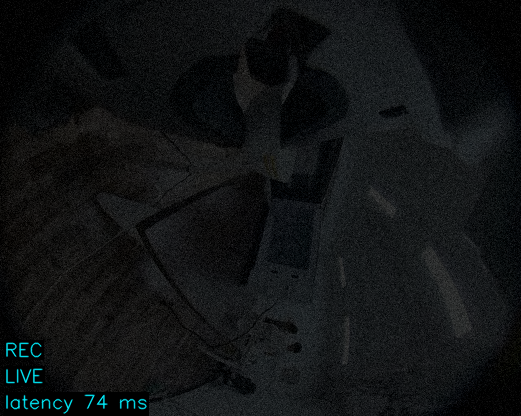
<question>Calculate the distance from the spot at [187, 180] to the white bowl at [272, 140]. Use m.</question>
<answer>1.086</answer>
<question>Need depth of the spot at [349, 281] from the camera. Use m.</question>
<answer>3.221</answer>
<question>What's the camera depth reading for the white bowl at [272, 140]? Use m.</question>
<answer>0.089</answer>
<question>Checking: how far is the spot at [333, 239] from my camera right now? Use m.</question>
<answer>4.440</answer>
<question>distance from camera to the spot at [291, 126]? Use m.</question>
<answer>0.074</answer>
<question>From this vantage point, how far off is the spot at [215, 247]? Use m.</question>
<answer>0.219</answer>
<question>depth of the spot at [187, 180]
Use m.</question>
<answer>0.958</answer>
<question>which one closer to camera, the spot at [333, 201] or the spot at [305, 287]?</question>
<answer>spot at [305, 287]</answer>
